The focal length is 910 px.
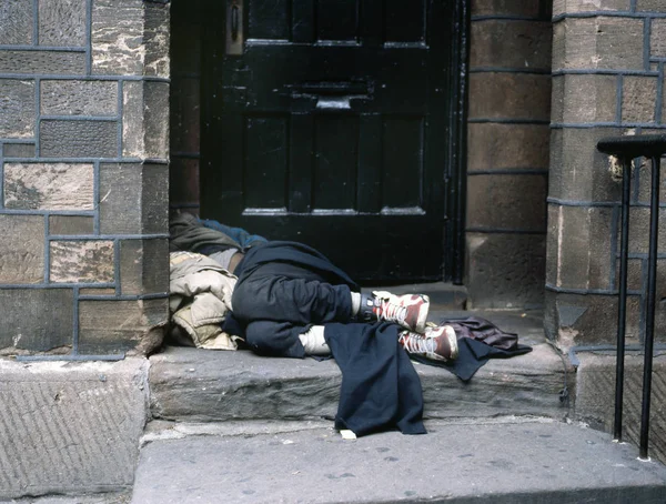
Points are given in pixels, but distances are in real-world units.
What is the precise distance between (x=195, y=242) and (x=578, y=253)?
177 cm

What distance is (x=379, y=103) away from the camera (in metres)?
4.81

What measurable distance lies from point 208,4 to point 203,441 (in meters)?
2.28

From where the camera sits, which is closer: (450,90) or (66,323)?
(66,323)

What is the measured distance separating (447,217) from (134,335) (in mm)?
2016

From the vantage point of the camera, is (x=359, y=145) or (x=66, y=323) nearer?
(x=66, y=323)

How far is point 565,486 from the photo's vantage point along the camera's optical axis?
122 inches

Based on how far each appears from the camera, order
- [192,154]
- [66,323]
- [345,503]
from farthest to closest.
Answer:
[192,154] → [66,323] → [345,503]

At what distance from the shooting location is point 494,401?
372cm

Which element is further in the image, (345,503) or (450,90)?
(450,90)

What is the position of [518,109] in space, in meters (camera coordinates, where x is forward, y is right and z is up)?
(4.73, 0.96, 0.74)

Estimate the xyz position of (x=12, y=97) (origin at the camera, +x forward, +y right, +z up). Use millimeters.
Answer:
(3459, -1211, 586)

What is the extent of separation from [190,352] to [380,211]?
5.06ft

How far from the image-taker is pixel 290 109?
4.76m

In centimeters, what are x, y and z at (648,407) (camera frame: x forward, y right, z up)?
(335, 116, -57)

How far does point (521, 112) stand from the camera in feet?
15.5

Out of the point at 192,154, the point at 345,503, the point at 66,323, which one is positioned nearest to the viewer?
the point at 345,503

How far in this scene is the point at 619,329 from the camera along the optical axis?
3.46 meters

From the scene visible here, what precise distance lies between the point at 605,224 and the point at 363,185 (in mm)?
1490

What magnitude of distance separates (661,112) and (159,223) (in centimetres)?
207

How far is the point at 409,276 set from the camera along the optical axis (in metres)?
4.97

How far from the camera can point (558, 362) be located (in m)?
3.76

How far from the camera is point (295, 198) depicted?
4.82 meters
